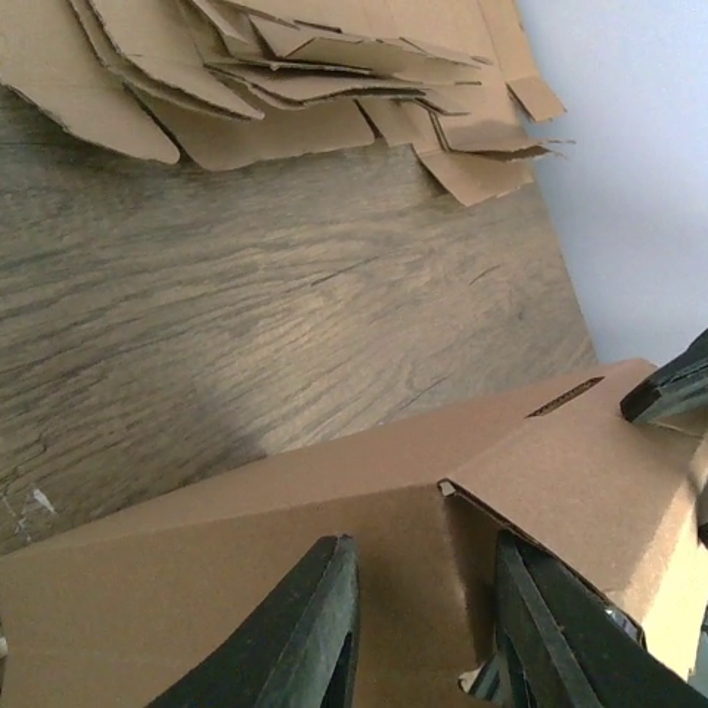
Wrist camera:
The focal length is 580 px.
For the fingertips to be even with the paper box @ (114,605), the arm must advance 0.042 m.
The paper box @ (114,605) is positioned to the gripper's left.
